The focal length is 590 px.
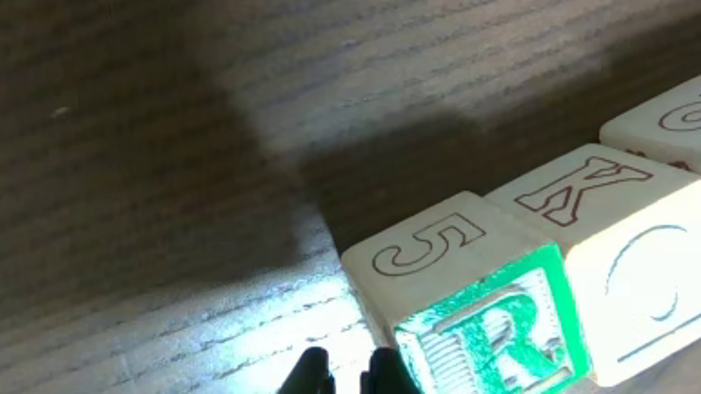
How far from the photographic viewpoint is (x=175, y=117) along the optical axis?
0.101 meters

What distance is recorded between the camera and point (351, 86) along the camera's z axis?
0.108 meters

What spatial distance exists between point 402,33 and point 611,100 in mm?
49

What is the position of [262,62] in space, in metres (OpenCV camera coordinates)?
(-0.015, -0.024, 0.102)

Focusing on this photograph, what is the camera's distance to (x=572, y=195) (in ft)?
0.351

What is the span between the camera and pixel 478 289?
9.0 centimetres

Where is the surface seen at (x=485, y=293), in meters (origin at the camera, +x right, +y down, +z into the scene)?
(0.021, 0.015, 0.091)

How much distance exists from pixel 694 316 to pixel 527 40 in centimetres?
5.8

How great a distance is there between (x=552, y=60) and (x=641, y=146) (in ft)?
0.078

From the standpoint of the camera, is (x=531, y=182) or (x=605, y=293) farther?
(x=531, y=182)

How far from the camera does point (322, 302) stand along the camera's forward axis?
11.8 cm

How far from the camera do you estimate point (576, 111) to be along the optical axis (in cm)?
12.2

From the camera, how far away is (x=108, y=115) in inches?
3.85

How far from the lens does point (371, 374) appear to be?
0.285ft

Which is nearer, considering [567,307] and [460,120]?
[567,307]

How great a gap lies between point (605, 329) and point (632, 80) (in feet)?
0.182

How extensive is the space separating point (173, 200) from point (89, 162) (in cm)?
1.5

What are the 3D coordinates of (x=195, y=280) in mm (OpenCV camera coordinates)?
(-29, 15, 110)

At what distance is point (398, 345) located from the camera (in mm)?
89

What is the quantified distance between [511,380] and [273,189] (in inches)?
2.05
